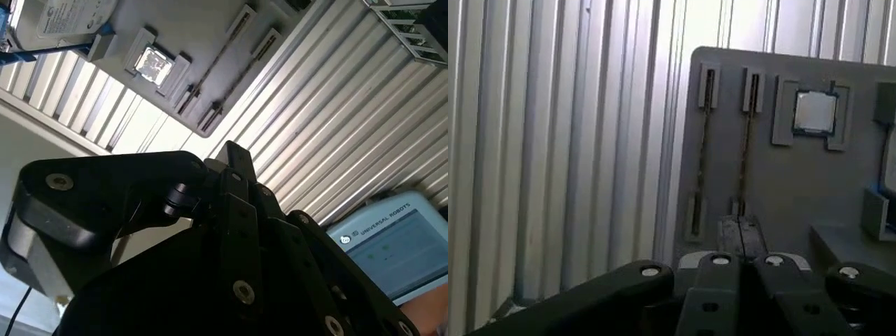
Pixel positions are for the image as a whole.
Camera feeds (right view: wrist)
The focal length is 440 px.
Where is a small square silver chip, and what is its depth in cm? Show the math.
Pixel: (814, 111)
Opposite edges: (812, 133), (817, 92)
Size in the image = √((817 − 812)² + (133 − 92)²) = 41 px
Actual size ≈ 3.4 cm
Depth = focal length × actual size / size in the image = 440 × 3.4 / 41 = 36.5 cm
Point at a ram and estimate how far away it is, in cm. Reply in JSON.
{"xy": [743, 158], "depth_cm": 36.7}
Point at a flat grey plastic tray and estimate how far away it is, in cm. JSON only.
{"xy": [793, 196], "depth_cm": 37.3}
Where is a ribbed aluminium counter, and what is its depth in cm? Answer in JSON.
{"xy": [550, 120], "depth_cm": 37.1}
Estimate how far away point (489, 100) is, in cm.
36.8
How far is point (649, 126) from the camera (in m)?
0.375
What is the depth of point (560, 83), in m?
0.368
